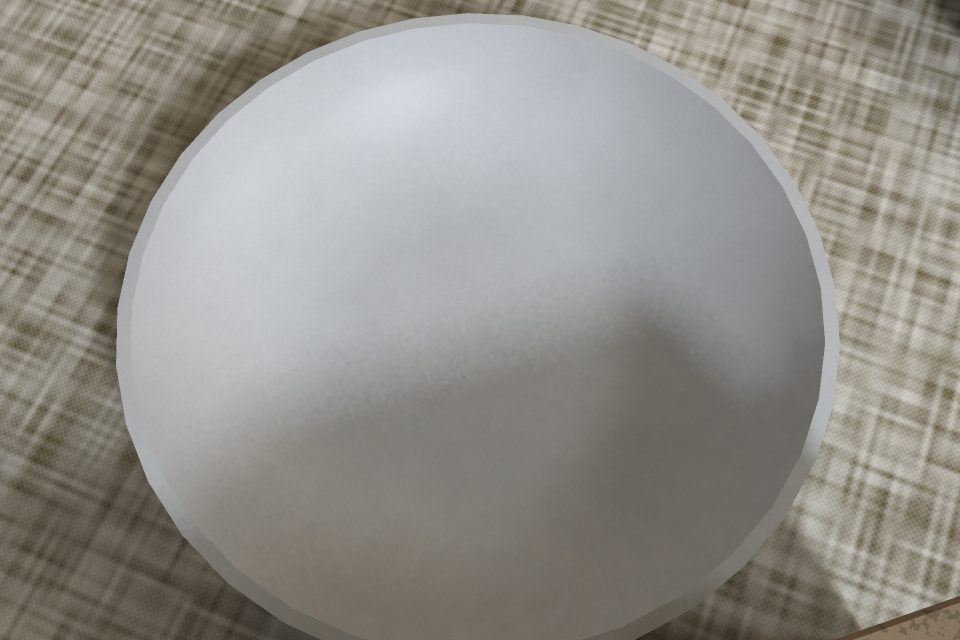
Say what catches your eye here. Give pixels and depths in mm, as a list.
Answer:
- bowl (477, 337): 248 mm

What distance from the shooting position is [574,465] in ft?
0.771

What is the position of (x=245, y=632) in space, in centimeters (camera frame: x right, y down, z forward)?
(-4.9, 6.6, 22.5)

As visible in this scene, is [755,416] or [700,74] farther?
[700,74]

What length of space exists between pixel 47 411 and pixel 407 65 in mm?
116

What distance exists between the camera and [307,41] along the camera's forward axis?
0.945 ft

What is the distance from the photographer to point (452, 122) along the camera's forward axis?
0.263m

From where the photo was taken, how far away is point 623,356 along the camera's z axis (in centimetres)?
24.6

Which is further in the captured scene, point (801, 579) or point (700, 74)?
point (700, 74)

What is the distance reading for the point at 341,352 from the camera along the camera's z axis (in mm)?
246

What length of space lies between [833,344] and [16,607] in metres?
0.180

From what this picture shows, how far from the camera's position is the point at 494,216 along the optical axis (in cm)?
26.1

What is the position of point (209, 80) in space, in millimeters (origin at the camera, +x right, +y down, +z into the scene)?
(-71, -63, 283)

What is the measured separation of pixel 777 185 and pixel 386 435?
0.336 feet

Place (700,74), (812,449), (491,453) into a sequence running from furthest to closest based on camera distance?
(700,74) → (491,453) → (812,449)

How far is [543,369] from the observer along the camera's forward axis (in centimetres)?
24.4

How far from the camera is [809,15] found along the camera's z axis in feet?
0.955

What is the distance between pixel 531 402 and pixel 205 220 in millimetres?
84
